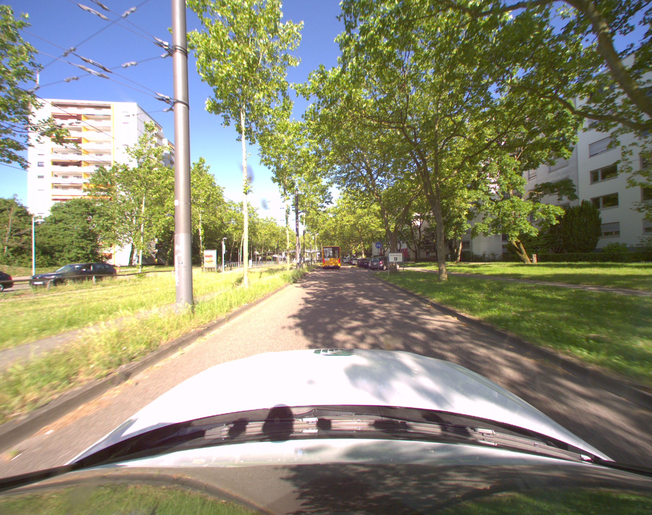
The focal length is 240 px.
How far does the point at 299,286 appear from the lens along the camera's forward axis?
13139mm

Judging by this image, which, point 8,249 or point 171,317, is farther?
point 8,249

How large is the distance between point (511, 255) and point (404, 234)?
70.6 ft

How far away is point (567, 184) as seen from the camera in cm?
2332

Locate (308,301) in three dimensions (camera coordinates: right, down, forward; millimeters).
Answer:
(-761, 1567, 8501)

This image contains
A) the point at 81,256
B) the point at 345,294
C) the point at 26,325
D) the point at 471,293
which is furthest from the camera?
the point at 81,256

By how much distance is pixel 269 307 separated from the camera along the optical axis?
7.42 m

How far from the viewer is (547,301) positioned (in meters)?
6.82

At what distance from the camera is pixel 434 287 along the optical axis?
917cm

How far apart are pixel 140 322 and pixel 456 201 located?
17132 mm

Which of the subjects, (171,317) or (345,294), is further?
(345,294)

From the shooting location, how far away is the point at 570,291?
27.4ft

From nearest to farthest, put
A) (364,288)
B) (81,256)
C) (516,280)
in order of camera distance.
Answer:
1. (364,288)
2. (516,280)
3. (81,256)

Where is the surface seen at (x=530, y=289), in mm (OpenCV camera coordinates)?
(7308, 1189, 8915)

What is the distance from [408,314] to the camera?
6401mm

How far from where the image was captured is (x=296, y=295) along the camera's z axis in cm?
995

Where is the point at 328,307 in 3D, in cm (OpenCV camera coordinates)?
(-7, 154, 735)

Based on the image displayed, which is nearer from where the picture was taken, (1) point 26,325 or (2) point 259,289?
(1) point 26,325

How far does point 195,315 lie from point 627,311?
32.8ft

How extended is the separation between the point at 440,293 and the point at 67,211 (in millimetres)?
54216

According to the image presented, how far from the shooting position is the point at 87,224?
1469 inches

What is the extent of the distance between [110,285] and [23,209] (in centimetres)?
3919

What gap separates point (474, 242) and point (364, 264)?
17.5 metres
